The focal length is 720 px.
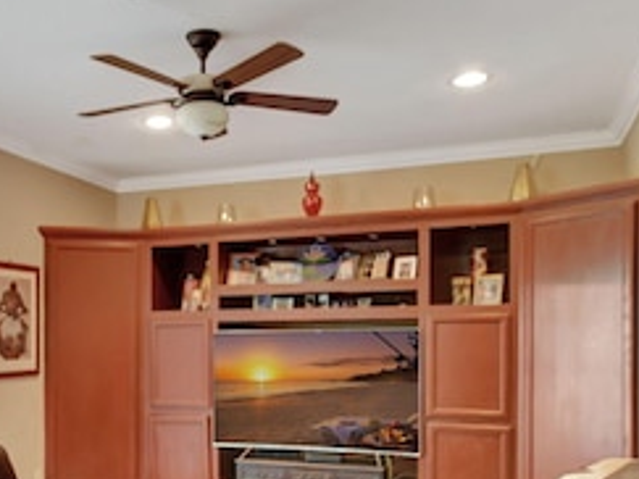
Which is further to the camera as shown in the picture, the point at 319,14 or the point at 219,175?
the point at 219,175

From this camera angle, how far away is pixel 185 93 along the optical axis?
3.22m

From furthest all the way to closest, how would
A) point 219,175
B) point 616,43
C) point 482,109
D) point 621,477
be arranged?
point 219,175 → point 482,109 → point 616,43 → point 621,477

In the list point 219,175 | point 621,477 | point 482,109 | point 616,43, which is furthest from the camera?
point 219,175

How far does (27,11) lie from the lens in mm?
3100

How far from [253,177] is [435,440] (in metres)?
2.58

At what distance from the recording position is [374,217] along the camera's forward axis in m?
5.46

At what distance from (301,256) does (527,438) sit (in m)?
2.16

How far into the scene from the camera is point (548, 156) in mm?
5640

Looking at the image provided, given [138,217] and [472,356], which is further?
[138,217]

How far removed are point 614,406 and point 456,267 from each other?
1.58m

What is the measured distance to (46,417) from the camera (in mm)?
5204

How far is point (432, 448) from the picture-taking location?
16.9ft

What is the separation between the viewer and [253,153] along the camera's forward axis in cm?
569

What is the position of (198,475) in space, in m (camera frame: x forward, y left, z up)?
(5.48, 0.98, -1.87)

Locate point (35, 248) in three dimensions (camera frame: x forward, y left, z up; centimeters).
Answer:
(528, 222, -7)

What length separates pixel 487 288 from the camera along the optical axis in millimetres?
5400

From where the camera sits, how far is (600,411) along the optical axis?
4.52 metres

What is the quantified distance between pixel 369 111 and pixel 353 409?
215 cm

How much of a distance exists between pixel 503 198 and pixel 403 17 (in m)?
2.52

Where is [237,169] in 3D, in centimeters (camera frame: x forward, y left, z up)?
(613, 73, 58)

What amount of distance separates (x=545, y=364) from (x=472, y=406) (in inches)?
23.2
